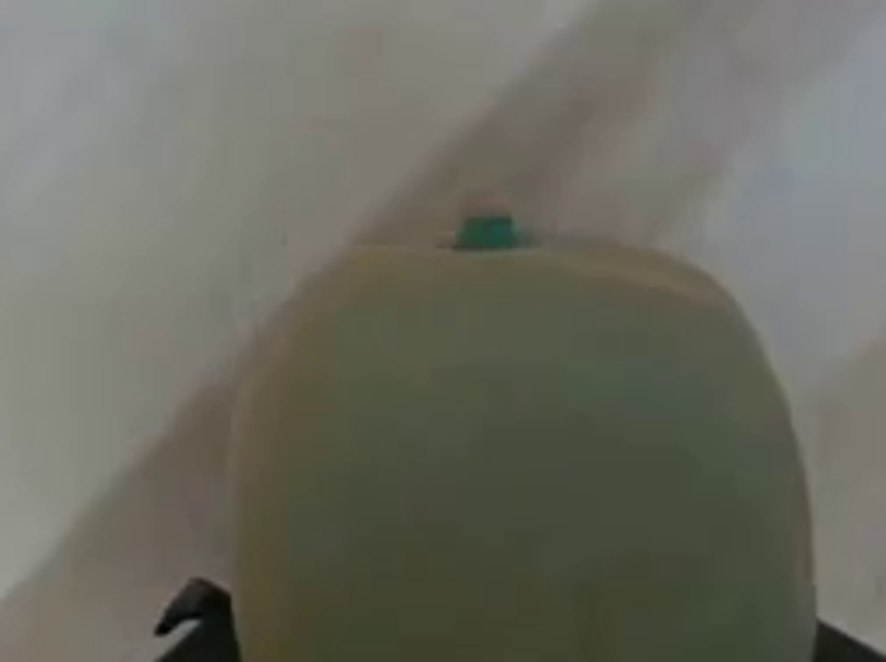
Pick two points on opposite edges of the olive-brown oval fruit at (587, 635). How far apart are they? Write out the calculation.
Real size ≈ 4.3 cm
Edges: (241, 644), (815, 630)
Size in the image = √((815 - 241)² + (644 - 630)²) = 574 px
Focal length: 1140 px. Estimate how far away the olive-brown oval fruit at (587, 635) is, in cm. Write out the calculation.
Depth = focal length · real size / size in the image = 1140 · 4.3 / 574 = 8.5 cm
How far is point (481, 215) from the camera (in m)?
0.112
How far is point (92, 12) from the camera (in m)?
0.103
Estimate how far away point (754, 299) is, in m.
0.117
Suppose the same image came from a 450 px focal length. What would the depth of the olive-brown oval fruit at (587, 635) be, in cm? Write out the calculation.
Depth = focal length · real size / size in the image = 450 · 4.3 / 574 = 3.4 cm
